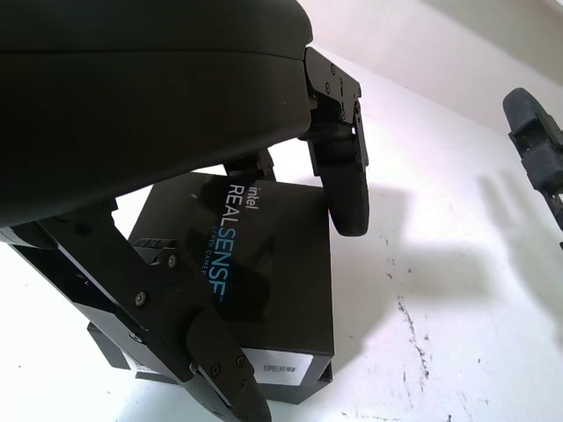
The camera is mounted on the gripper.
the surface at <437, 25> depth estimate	49 cm.
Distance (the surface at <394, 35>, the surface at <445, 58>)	9 cm.
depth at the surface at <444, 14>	48 cm.
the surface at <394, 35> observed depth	50 cm.
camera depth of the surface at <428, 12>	47 cm.
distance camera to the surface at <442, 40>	50 cm.
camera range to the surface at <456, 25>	49 cm.
